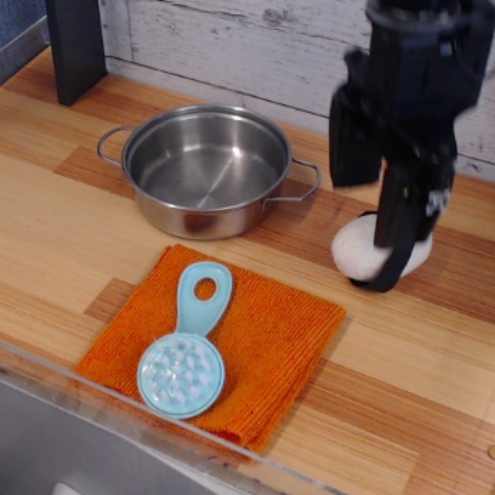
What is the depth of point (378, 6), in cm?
37.3
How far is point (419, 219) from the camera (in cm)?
41.3
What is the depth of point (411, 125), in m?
0.386
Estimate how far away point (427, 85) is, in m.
0.387
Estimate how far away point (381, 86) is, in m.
0.393
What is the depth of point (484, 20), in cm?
37.4
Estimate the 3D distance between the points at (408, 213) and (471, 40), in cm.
8.2
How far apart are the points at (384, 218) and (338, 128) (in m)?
0.061
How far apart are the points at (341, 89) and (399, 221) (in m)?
0.083
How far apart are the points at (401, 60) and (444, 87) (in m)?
0.029
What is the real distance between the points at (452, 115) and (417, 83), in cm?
2.3
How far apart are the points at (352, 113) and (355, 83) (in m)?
0.015
